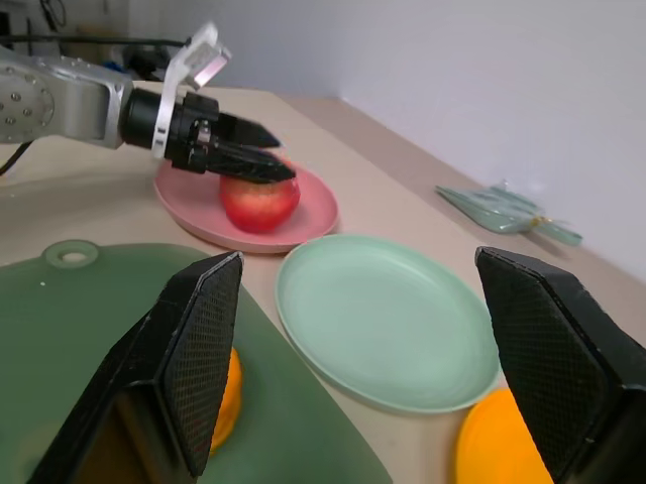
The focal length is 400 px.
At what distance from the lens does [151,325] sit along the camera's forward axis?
0.067m

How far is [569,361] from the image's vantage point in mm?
65

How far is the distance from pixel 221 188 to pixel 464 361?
10.36 inches

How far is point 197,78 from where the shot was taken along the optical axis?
13.38 inches

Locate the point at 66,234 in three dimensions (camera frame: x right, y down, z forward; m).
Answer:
(-0.209, -0.005, 0.328)

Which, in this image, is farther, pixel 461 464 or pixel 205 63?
pixel 205 63

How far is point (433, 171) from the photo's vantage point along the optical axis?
0.693m

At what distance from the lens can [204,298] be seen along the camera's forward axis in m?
0.076

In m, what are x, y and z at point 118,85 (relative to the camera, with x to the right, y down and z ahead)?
(-0.156, -0.122, 0.309)

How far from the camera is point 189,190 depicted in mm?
419

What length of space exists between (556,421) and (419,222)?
0.466m

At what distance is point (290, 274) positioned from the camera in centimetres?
35.5

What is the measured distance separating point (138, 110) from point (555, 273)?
0.331 m

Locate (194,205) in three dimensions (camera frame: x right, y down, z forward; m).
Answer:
(-0.123, -0.036, 0.398)

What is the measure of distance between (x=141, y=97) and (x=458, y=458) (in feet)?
1.160

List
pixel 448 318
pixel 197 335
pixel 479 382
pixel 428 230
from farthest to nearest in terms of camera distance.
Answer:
pixel 428 230
pixel 448 318
pixel 479 382
pixel 197 335

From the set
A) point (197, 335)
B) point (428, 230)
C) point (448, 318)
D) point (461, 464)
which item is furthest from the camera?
point (428, 230)

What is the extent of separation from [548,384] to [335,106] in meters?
0.839

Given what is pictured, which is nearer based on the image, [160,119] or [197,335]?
[197,335]

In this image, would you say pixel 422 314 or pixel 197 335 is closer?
pixel 197 335

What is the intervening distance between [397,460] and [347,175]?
411mm

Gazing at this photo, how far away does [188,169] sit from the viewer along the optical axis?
345 millimetres

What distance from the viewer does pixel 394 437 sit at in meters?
0.260
